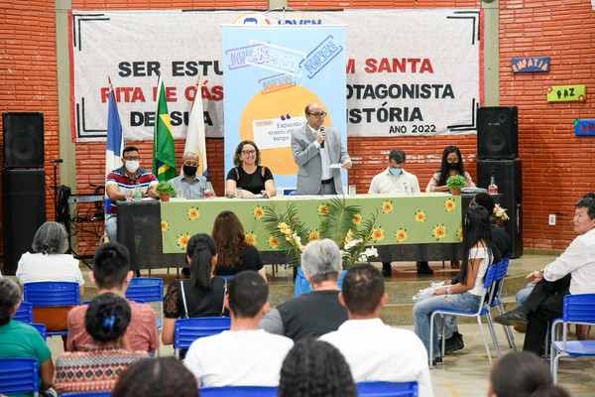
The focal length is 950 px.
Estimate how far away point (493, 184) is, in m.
8.891
